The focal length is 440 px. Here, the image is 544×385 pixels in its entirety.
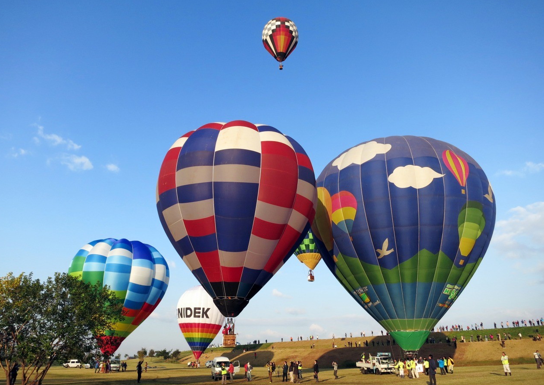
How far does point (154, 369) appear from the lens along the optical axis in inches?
2015

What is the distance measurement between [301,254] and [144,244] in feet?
49.2

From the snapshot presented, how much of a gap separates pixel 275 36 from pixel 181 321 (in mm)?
33842

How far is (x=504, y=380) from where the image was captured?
67.5 feet

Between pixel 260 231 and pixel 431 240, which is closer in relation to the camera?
pixel 260 231

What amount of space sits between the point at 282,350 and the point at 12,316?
137ft

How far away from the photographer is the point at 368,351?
1834 inches

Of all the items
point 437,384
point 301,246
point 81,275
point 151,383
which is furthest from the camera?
point 301,246

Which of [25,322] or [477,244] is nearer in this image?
[25,322]

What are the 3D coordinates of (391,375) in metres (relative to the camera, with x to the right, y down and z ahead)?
(7.85, 12.00, 29.06)

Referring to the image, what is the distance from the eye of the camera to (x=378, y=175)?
29.7 m

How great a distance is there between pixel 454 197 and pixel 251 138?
1403cm

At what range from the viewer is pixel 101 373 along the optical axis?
1623 inches

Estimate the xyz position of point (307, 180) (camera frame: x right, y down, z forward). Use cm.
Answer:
(205, -72, 2592)

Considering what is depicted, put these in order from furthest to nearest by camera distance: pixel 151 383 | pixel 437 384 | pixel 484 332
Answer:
pixel 484 332, pixel 151 383, pixel 437 384

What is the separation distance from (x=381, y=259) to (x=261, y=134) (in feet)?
37.7

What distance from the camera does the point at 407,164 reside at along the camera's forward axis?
2947 cm

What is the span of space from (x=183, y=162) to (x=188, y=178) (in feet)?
3.51

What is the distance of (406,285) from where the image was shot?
93.8 ft

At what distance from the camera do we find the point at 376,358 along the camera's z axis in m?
30.7

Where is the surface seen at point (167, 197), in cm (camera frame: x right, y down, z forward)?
(-583, 30, 2476)

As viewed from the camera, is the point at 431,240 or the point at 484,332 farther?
the point at 484,332

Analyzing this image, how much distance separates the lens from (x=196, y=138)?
2512cm
